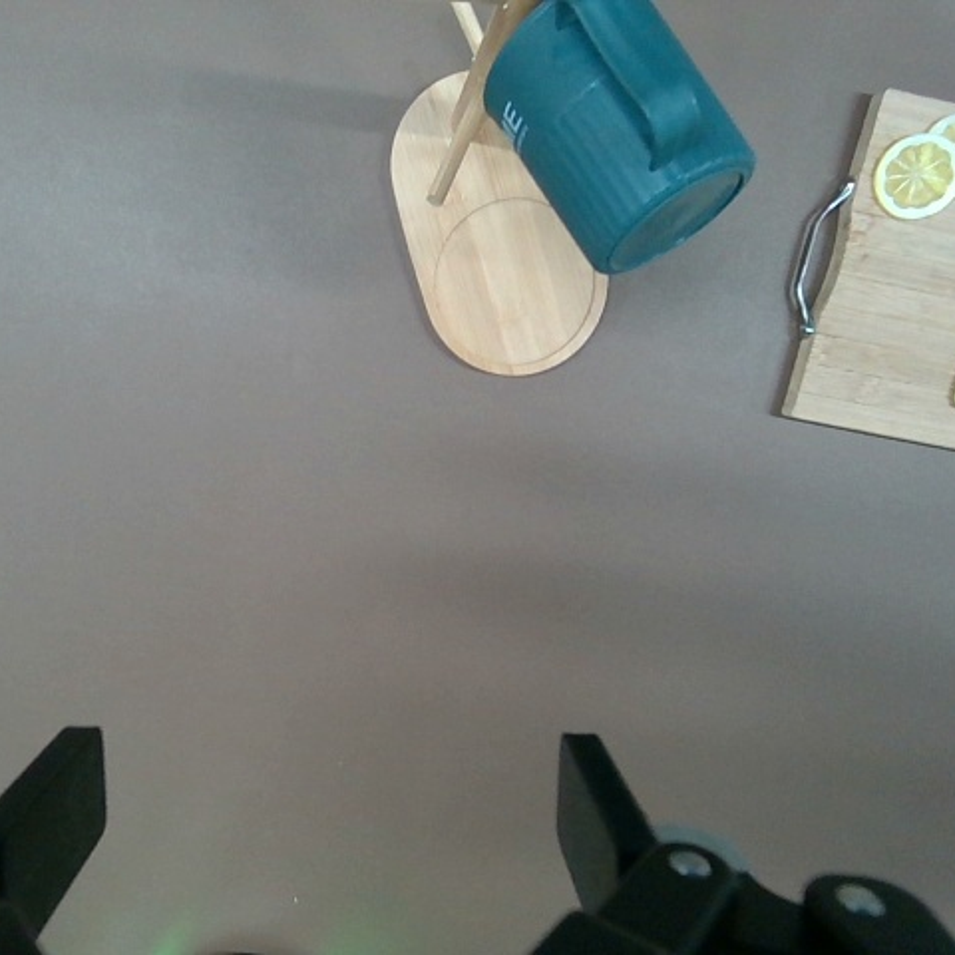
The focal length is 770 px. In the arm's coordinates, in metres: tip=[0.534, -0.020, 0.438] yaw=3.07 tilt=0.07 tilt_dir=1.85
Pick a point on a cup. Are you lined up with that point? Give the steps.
Cup: pixel (625, 128)
Spot straight below the gripper: (354, 476)
Offset right in the image ~ 0.114 m
Offset up in the image ~ 0.178 m
Image right, in the arm's axes = (cos(yaw), sin(yaw)) = (cos(3.07), sin(3.07)) = (-0.997, 0.072)
Image up, in the arm's axes = (-sin(yaw), cos(yaw)) = (-0.072, -0.997)
Move = offset right * image right + offset up * image up = 0.114 * (-0.997, 0.072) + 0.178 * (-0.072, -0.997) = (-0.126, -0.169) m
New position = tip + move = (0.534, -0.020) + (-0.126, -0.169) = (0.408, -0.189) m
Distance to move = sqrt((-0.126)**2 + (-0.169)**2) = 0.211 m
Lined up (within 0.02 m)? 0.211 >= 0.02, so no
